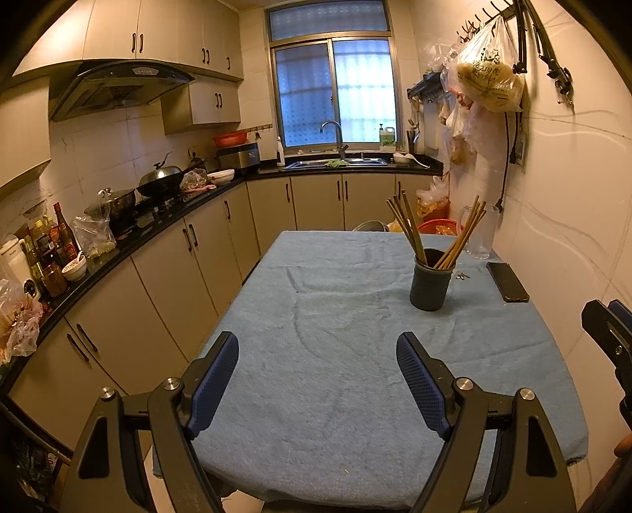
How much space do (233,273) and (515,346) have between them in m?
1.600

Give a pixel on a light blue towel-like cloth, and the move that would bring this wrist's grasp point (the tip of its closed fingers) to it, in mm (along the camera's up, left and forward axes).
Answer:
(348,355), offset (-100, -52, 239)

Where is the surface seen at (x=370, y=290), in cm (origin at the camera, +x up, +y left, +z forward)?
(-4.1, -11.6, 50.6)

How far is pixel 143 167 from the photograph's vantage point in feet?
4.027

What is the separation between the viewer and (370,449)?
23.1cm

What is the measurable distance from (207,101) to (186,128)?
10.77 inches

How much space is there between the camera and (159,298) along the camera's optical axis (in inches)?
36.71

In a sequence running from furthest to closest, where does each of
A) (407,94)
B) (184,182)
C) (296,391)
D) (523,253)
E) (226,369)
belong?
(407,94)
(184,182)
(523,253)
(296,391)
(226,369)

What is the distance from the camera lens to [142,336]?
2.672 feet

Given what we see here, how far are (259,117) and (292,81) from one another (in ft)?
1.618

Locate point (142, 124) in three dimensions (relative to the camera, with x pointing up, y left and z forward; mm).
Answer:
(1006, 1186, 1108)

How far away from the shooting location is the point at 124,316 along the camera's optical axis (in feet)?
2.372

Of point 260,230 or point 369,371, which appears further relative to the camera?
point 260,230

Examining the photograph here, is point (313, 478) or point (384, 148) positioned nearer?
point (313, 478)

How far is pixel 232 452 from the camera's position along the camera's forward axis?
9.13 inches

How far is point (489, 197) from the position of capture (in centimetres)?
78.2

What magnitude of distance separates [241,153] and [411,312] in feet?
5.231

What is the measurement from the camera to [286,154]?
208.9 centimetres
